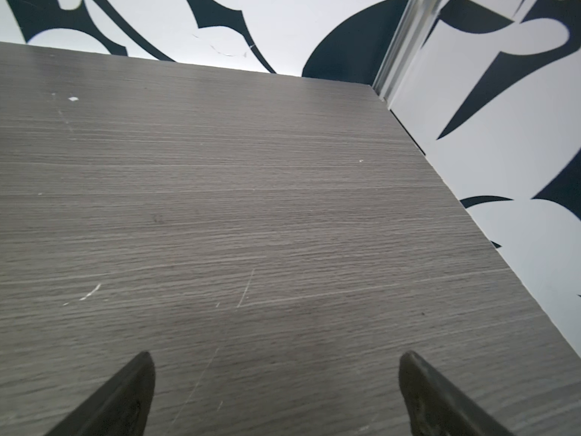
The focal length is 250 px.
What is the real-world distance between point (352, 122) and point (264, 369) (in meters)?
0.305

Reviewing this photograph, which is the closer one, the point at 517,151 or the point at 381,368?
the point at 381,368

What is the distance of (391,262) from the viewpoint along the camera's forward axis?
0.699 ft

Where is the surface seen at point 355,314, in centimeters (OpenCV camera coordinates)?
(4.5, 6.2, 17.5)

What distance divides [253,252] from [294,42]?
348 mm

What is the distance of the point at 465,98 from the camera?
13.29 inches

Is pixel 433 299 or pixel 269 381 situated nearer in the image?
pixel 269 381

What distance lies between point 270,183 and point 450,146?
0.923 ft

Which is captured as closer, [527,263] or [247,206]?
[247,206]

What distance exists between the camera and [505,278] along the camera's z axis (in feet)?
0.756

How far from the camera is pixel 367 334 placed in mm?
168

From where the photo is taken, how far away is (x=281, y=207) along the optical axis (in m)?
0.222

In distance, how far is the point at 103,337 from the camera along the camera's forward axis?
0.135 m

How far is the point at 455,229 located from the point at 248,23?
37.1 centimetres

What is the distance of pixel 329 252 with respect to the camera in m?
0.204

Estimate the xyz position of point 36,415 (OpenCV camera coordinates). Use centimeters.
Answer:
(-11.6, 8.4, 11.2)

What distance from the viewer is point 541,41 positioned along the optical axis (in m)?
0.259

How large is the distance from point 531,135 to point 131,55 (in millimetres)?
512

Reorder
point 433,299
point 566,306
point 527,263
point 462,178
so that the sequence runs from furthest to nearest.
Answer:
1. point 462,178
2. point 527,263
3. point 566,306
4. point 433,299

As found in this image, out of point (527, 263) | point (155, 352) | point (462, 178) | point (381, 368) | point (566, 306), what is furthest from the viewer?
point (462, 178)

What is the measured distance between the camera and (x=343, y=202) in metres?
0.245

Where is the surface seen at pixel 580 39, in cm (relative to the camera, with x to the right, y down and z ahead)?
(26.3, -15.2, 23.3)

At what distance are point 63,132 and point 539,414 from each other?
41.3 cm
